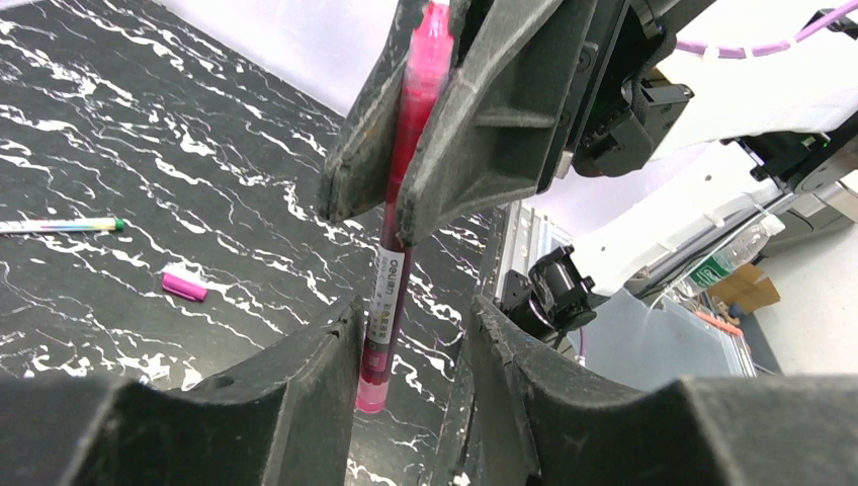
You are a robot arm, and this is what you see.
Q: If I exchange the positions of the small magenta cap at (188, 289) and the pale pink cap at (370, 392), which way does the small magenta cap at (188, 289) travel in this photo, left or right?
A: Right
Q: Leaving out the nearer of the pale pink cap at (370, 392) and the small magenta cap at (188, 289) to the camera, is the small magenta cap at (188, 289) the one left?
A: Yes
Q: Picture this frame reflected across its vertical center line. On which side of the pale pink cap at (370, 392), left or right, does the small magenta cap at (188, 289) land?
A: Right
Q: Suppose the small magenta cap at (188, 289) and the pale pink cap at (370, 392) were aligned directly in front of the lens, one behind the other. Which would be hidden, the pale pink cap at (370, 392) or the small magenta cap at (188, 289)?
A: The small magenta cap
